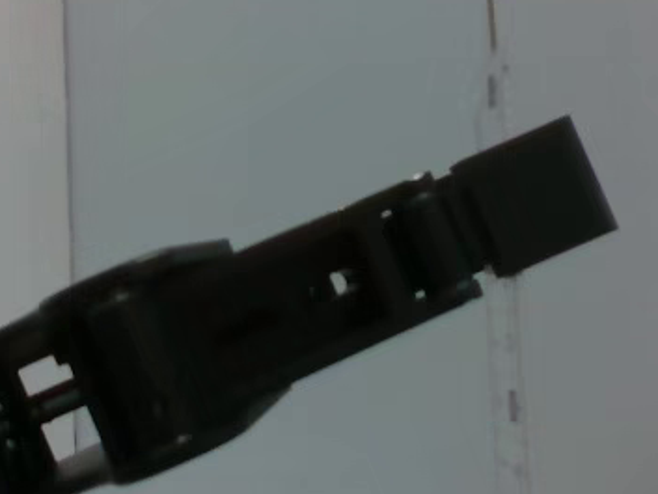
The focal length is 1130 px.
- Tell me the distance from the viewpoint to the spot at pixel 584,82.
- About 525 millimetres
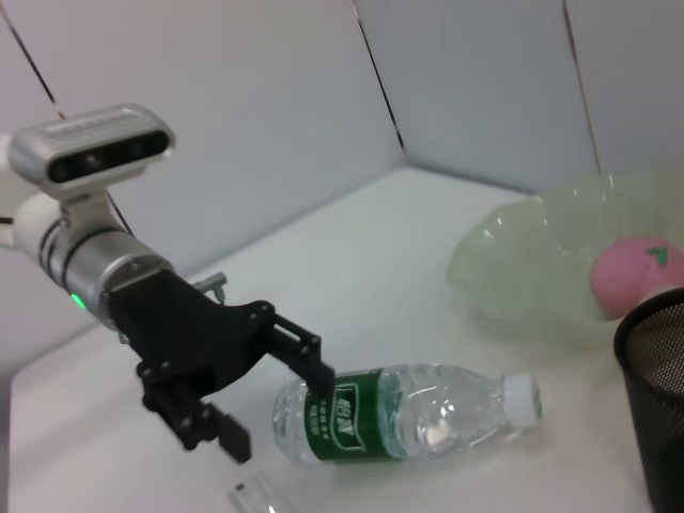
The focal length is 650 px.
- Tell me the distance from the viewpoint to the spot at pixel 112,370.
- About 713 millimetres
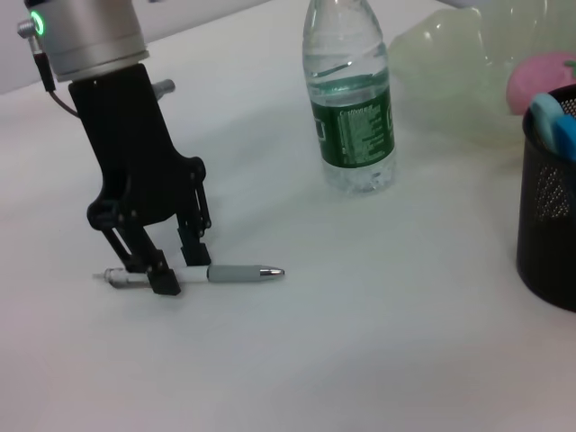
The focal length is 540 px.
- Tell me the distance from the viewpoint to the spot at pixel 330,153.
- About 416 millimetres
